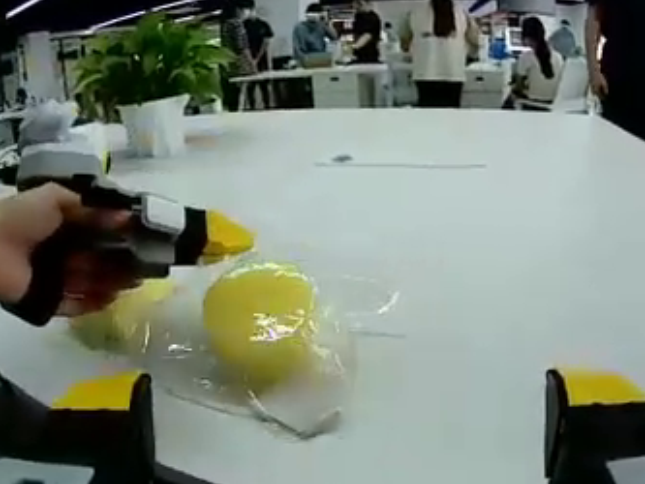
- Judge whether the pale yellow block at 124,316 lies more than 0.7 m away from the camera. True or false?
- False
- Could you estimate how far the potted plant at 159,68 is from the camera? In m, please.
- 0.755 m
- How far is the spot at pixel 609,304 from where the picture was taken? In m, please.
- 0.278 m
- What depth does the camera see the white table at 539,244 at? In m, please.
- 0.382 m
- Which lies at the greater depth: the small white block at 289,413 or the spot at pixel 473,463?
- The small white block at 289,413
